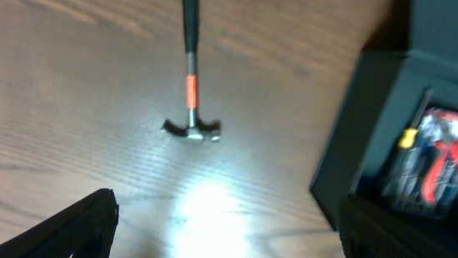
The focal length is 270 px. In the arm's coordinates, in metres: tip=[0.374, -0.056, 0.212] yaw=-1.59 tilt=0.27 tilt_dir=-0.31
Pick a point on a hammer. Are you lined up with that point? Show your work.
Hammer: pixel (198, 131)
Going straight down, the gripper lands at: (213, 100)
Gap right in the image ≈ -0.018 m
Gap up in the image ≈ -0.035 m
Image right, in the arm's axes = (cos(yaw), sin(yaw)) = (cos(-1.59), sin(-1.59)) = (-0.019, -1.000)
Image up, in the arm's axes = (-sin(yaw), cos(yaw)) = (1.000, -0.019)
Move = gap right * image right + gap up * image up = -0.018 * (-0.019, -1.000) + (-0.035) * (1.000, -0.019) = (-0.035, 0.019) m
Goal = tip + move = (0.374, -0.056) + (-0.035, 0.019) = (0.339, -0.037) m
Length of the move = sqrt((-0.035)^2 + 0.019^2) = 0.040 m
Lined up (within 0.02 m)? 0.040 >= 0.02, so no
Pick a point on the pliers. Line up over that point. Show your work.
Pliers: pixel (448, 145)
Going straight down, the gripper lands at: (213, 100)
Gap right in the image ≈ 0.272 m
Gap up in the image ≈ -0.050 m
Image right, in the arm's axes = (cos(yaw), sin(yaw)) = (cos(-1.59), sin(-1.59)) = (-0.019, -1.000)
Image up, in the arm's axes = (-sin(yaw), cos(yaw)) = (1.000, -0.019)
Move = gap right * image right + gap up * image up = 0.272 * (-0.019, -1.000) + (-0.050) * (1.000, -0.019) = (-0.055, -0.271) m
Goal = tip + move = (0.374, -0.056) + (-0.055, -0.271) = (0.319, -0.327) m
Length of the move = sqrt((-0.055)^2 + (-0.271)^2) = 0.277 m
Lined up to begin with (within 0.02 m)? 0.277 >= 0.02, so no
